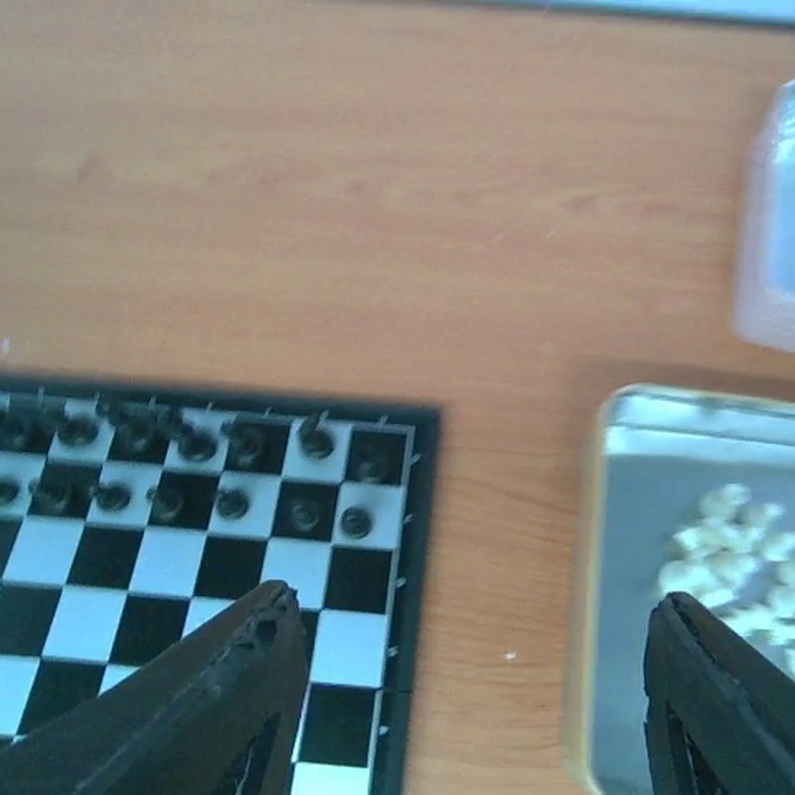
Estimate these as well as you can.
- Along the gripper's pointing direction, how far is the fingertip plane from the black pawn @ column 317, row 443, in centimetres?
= 21.8
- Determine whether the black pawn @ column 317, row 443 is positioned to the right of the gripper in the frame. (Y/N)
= N
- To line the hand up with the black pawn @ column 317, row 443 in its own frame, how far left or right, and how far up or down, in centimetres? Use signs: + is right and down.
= [-8.6, 10.7]
